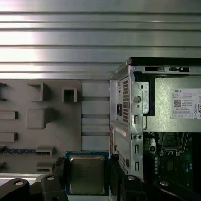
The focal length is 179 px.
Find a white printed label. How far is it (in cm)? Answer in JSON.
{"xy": [196, 103], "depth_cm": 24.7}
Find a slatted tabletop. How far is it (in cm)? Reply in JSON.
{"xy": [46, 39], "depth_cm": 41.8}
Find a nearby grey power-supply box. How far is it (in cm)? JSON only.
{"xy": [185, 124], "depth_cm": 24.6}
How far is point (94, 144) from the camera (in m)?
0.402
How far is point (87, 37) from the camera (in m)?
0.416
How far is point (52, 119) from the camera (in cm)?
40.0
